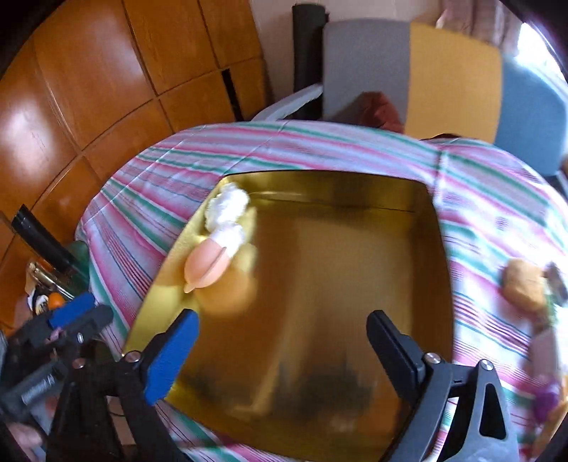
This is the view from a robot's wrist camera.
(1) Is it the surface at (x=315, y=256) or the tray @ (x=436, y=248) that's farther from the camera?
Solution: surface at (x=315, y=256)
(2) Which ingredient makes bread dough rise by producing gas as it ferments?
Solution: Yeast
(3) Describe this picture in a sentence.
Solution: Robot arms or grippers reach toward a mostly empty golden-brown bin on a striped cloth, with a pink and white object in one of its corners and various small items around it.
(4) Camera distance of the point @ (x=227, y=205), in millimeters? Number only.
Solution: 267
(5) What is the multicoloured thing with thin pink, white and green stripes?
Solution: It is a striped cloth spread out under the bin.
